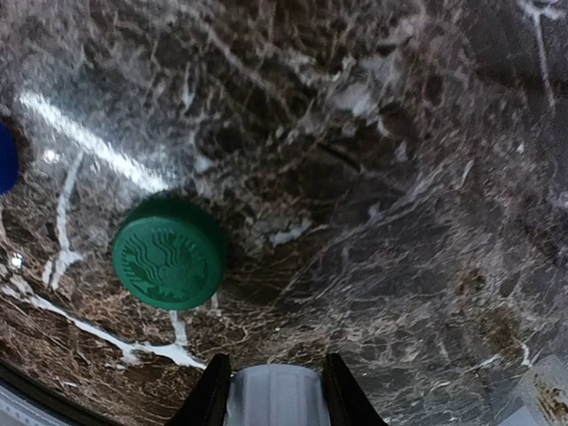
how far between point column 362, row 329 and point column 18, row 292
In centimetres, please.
16.9 centimeters
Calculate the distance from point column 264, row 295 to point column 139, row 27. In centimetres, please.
10.4 centimeters
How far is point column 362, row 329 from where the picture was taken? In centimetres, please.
13.0 centimeters
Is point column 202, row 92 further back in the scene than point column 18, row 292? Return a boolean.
false
